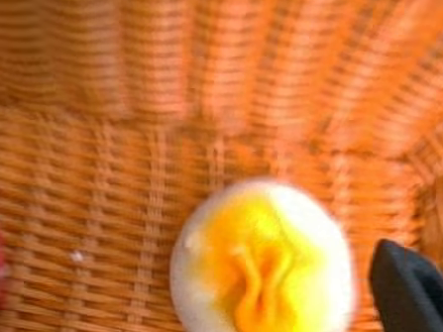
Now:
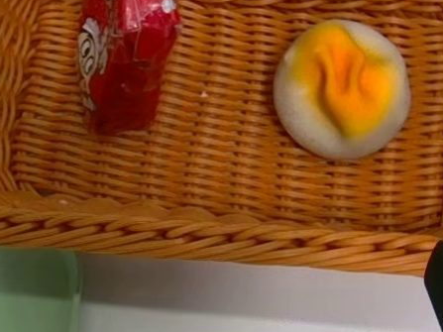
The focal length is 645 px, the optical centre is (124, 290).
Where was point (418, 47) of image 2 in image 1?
[371, 205]
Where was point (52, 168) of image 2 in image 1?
out of view
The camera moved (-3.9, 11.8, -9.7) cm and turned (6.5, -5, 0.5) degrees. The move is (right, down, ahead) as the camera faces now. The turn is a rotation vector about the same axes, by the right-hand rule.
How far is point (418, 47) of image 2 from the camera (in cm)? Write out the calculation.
Same point in image 1: (371, 205)
Lens distortion: small
Without the rotation = (371, 205) rotated by (-6.5, 5, -0.5) degrees = (435, 274)
Shift in y = 274 - 47 = 227 px
Pixels from centre = 274 - 290 = -16 px
Depth = (focal length * move down - pixels from centre * move ahead) / shift = (645 * 11.8 - (-16) * (-9.7)) / 227 = (7611 - 155.2) / 227 = 7455.8 / 227 = 32.8 cm
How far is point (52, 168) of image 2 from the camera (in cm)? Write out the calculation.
Same point in image 1: out of view, so can't triangulate
Depth ≈ 34.0 cm
